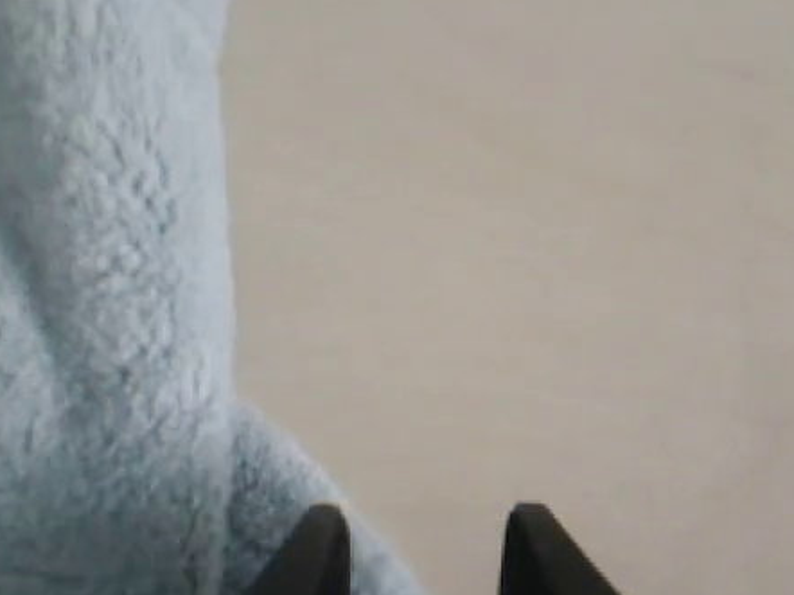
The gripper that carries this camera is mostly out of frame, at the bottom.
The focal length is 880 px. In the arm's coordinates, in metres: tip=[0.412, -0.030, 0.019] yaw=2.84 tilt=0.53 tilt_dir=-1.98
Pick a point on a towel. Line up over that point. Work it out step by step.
Towel: at (76, 491)
Spot straight below the gripper: (418, 554)
Offset right in the picture ≈ -0.050 m
Offset up in the picture ≈ 0.010 m
Picture right, in the arm's axes = (cos(yaw), sin(yaw)) = (cos(2.84), sin(2.84)) = (-0.955, 0.297)
Picture up, in the arm's axes = (-sin(yaw), cos(yaw)) = (-0.297, -0.955)
Move = offset right * picture right + offset up * picture up = -0.050 * (-0.955, 0.297) + 0.010 * (-0.297, -0.955) = (0.045, -0.024) m
New position = tip + move = (0.412, -0.030) + (0.045, -0.024) = (0.457, -0.054) m
Length of the move = sqrt(0.045^2 + (-0.024)^2) = 0.051 m
Lined up before moving (within 0.02 m)? 0.051 >= 0.02, so no
